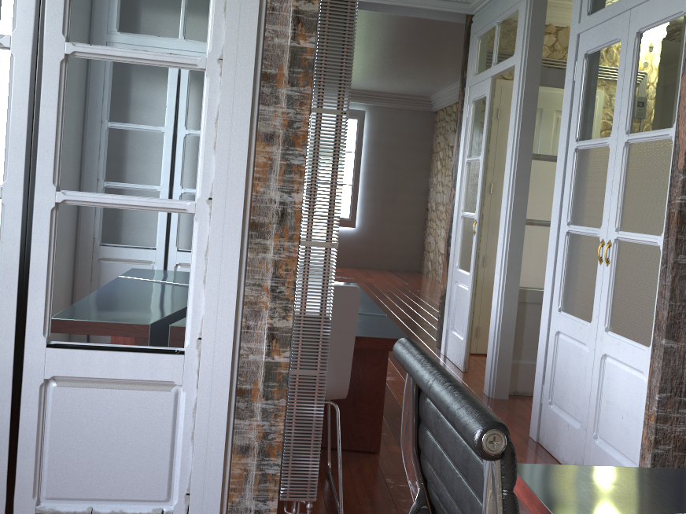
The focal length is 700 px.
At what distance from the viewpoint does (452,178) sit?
232 inches

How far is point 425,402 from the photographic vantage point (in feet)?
3.52

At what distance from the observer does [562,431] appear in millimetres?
3484

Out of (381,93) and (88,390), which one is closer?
(88,390)

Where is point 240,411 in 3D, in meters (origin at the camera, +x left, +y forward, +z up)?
(0.31, 2.15, -0.47)

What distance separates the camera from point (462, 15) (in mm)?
5815

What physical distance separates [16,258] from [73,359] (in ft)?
1.12

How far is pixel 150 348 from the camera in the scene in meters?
2.14

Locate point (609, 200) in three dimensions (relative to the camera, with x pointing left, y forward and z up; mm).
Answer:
(-1217, 3148, 261)

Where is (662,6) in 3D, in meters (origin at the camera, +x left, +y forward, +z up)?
(-1.32, 2.80, 1.03)

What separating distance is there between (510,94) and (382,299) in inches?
139

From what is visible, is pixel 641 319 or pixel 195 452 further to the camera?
pixel 641 319

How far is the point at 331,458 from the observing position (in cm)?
331

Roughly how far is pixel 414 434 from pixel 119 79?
1.45 m

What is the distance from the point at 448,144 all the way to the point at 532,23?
6529mm

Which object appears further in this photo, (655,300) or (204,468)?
(655,300)

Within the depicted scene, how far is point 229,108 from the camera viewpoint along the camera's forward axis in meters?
2.07

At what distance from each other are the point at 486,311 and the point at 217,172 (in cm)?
409

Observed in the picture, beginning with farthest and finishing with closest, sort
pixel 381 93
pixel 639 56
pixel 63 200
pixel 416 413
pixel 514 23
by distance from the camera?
pixel 381 93 → pixel 514 23 → pixel 639 56 → pixel 63 200 → pixel 416 413

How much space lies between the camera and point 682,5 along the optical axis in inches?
105

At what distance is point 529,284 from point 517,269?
21 centimetres

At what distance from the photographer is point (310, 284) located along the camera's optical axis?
211 centimetres

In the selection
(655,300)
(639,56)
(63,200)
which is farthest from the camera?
(639,56)
